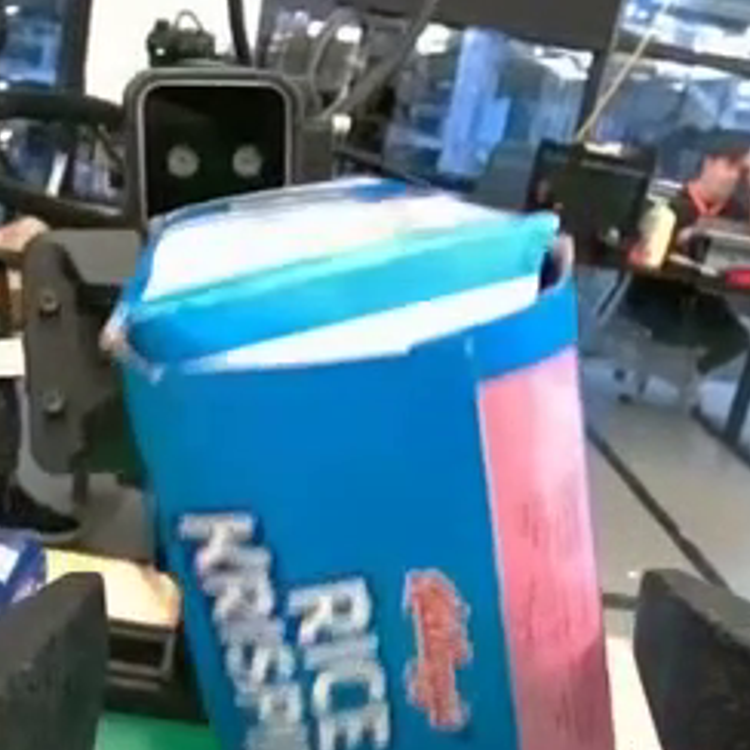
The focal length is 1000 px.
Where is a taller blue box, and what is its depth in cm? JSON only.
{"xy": [345, 321], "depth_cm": 8.3}
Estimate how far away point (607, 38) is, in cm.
413.9
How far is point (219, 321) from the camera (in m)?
0.081
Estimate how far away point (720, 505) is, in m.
3.593
